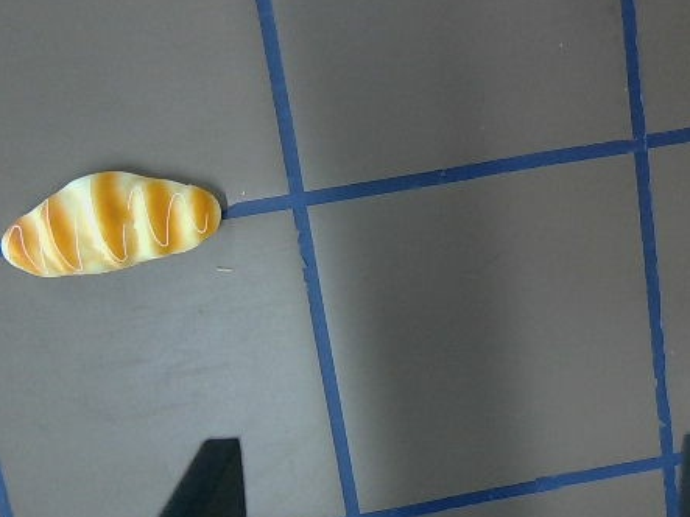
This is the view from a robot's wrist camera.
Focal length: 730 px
**What's the distance from my viewpoint to pixel x=595, y=3, in m? Leave out the unit.**
0.47

**What's the camera's distance to pixel x=354, y=418, in m? Leave out the unit.**
0.52

**Give an estimate of the distance between pixel x=679, y=24 and pixel x=354, y=418. Use m. Leave out the unit.**
0.35

**For this image, is pixel x=145, y=304 less than 0.3 m away from the camera?**
No.

